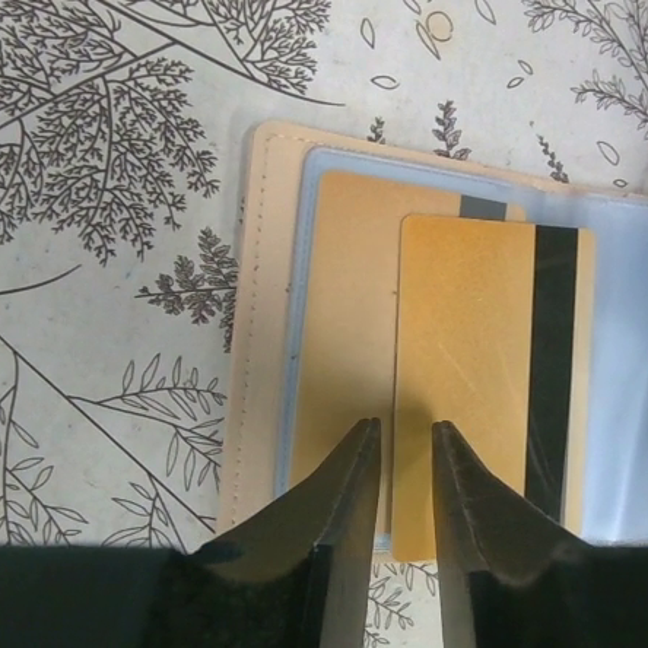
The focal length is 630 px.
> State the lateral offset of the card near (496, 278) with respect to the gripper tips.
Around 2.3 centimeters right.
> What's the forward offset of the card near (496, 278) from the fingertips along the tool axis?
The card near (496, 278) is 3.7 centimeters ahead.
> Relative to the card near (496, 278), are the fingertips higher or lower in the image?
In the image, the fingertips appear lower than the card near (496, 278).
